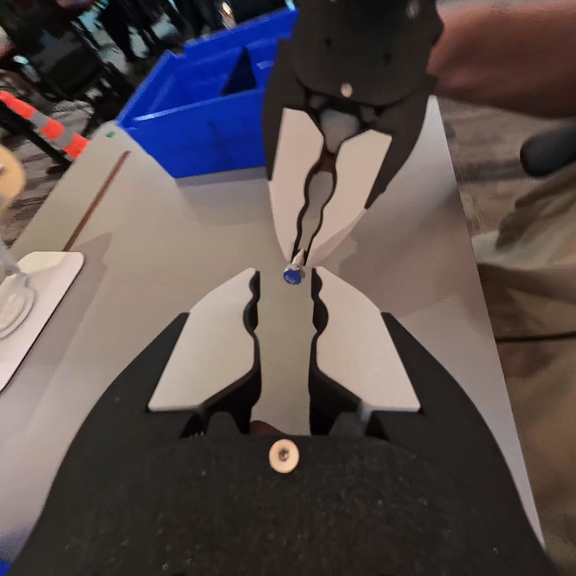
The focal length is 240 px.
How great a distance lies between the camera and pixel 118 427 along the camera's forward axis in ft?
0.188

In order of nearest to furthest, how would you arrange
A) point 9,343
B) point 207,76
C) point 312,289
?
point 312,289 → point 9,343 → point 207,76

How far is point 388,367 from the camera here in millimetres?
72

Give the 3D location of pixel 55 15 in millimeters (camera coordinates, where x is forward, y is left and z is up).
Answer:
(1755, 1690, 1982)

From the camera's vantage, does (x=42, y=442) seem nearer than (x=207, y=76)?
Yes

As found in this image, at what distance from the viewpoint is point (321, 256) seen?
0.559ft

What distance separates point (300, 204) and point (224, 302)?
0.293 ft

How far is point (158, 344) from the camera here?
80 mm

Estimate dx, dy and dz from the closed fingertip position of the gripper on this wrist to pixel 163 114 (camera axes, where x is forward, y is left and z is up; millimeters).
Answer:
(168, 159, 214)

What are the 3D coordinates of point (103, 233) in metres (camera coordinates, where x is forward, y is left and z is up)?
(0.407, 0.311, 0.091)

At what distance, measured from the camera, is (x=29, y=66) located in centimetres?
179.1

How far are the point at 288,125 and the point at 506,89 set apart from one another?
21.1 centimetres

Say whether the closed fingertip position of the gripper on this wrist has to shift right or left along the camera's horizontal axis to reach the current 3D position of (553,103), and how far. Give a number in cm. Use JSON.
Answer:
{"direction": "right", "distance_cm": 23.8}

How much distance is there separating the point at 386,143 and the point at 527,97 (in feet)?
0.624

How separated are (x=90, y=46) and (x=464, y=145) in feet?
9.605

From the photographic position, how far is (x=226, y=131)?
0.326 meters

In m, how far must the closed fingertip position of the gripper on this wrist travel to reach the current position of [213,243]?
0.216

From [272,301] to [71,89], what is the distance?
2.941 m

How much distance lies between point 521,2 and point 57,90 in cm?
295.7

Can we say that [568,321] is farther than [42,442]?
No

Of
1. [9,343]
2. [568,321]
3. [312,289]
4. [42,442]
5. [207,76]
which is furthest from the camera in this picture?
[207,76]

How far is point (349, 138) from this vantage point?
0.141 m

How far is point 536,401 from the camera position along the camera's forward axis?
21.4 centimetres

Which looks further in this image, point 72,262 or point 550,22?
point 72,262

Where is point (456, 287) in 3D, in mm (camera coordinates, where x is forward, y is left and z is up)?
(219, -153, 1)

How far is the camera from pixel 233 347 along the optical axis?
0.079 metres

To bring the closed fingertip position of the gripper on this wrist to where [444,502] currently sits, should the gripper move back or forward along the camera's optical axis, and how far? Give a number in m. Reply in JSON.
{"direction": "back", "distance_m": 0.100}
